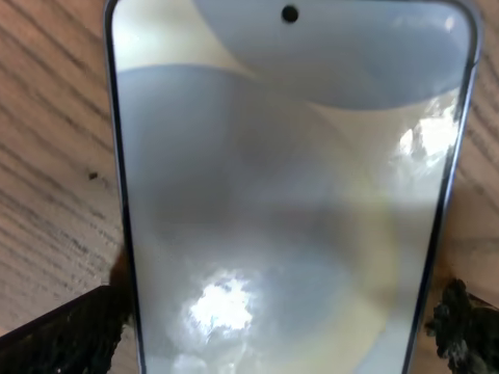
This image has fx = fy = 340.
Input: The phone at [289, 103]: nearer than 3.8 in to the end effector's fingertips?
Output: yes
